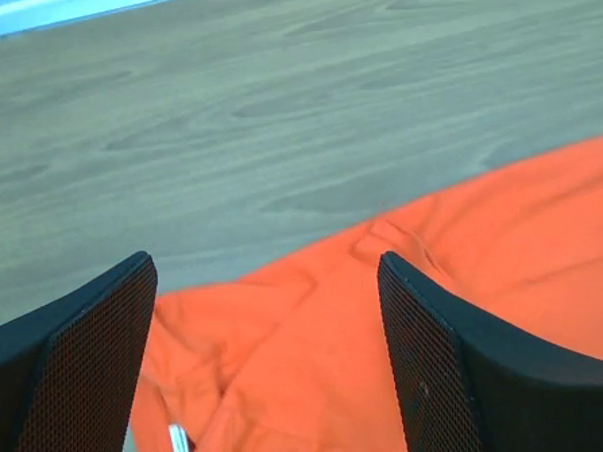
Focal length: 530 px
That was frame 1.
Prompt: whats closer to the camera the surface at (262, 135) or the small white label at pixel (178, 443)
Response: the small white label at pixel (178, 443)

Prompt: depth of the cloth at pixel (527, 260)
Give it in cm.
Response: 41.3 centimetres

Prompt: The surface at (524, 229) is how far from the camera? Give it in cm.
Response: 41.9 centimetres

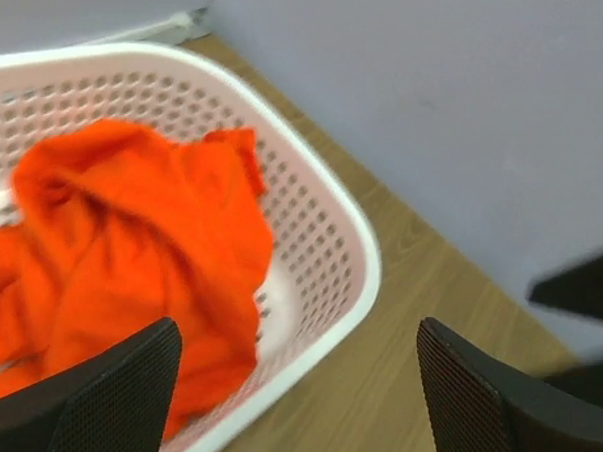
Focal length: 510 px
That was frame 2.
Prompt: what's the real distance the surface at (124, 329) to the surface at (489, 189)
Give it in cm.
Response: 38.5 centimetres

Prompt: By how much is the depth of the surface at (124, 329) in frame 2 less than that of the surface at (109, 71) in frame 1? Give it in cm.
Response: 22.1 centimetres

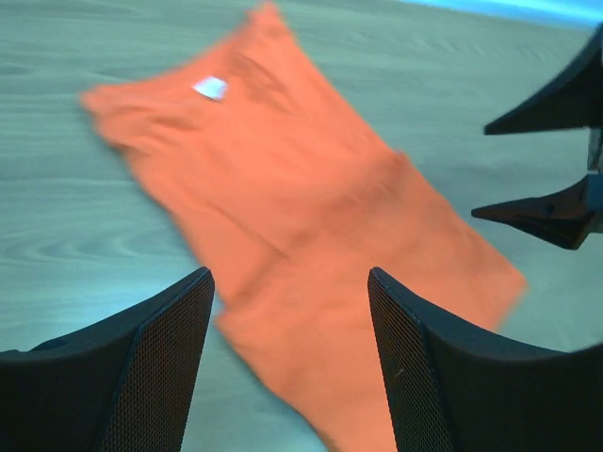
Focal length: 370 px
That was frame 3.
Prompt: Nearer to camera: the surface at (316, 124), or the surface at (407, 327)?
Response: the surface at (407, 327)

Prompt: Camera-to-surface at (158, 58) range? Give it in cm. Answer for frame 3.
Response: 35.8 centimetres

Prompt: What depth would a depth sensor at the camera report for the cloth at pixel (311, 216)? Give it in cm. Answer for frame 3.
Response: 35.6 centimetres

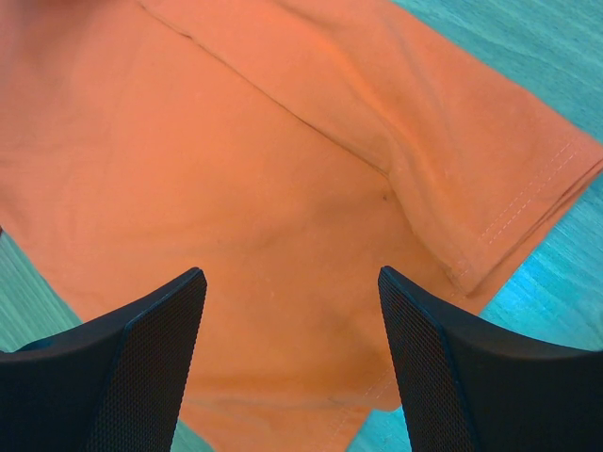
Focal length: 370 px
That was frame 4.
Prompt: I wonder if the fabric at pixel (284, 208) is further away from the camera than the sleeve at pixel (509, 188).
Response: yes

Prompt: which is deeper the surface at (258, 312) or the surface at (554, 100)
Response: the surface at (258, 312)

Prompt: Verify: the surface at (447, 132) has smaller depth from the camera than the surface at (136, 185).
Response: yes

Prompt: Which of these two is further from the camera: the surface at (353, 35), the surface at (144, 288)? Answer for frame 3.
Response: the surface at (353, 35)

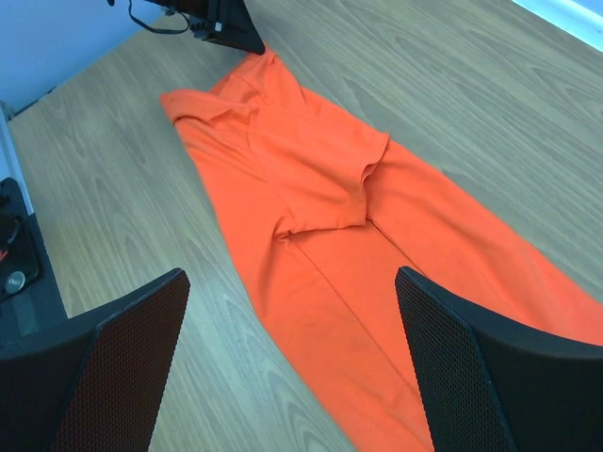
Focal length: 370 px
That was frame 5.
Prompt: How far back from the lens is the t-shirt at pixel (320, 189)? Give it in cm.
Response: 42.0 centimetres

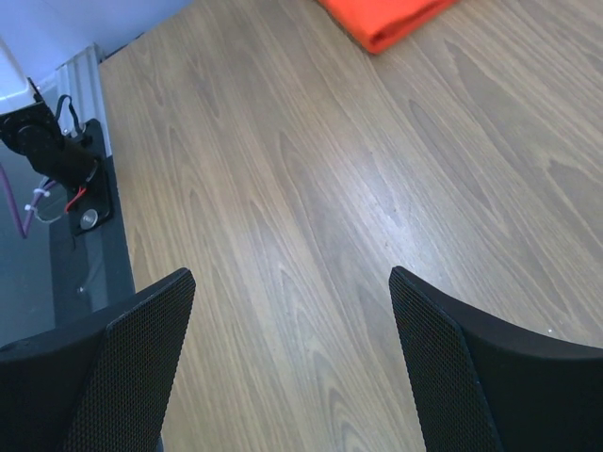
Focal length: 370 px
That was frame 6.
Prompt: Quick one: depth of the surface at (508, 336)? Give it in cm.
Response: 7.8 centimetres

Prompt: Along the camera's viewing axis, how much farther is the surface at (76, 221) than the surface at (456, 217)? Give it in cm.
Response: 16.5 centimetres

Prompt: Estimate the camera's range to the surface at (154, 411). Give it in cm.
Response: 11.1 centimetres

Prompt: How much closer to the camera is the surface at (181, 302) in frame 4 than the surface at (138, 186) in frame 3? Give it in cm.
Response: 19.7 centimetres

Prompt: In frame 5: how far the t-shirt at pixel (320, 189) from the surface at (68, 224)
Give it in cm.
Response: 36.1 centimetres

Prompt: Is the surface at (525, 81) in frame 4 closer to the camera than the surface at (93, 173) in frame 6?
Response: yes

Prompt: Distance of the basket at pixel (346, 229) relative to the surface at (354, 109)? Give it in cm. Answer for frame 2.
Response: 24.4 centimetres

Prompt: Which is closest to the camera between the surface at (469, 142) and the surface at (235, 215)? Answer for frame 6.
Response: the surface at (469, 142)

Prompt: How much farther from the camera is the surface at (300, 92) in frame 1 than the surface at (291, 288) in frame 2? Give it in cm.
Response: 8.3 centimetres

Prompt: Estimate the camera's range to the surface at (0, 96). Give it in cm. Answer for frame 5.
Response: 64.1 centimetres

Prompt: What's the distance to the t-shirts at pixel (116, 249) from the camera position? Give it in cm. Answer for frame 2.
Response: 27.8 centimetres

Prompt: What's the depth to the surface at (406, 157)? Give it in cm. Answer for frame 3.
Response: 40.7 centimetres

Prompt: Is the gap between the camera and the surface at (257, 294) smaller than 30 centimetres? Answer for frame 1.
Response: no

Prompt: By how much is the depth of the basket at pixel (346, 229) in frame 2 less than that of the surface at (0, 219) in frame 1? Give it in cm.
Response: 9.0 centimetres

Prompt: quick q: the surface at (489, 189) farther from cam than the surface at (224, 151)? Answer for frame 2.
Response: yes

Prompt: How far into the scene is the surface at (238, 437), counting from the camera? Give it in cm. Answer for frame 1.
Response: 38.7 centimetres

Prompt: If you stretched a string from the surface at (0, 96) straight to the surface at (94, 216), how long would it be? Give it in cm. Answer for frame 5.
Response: 34.5 centimetres

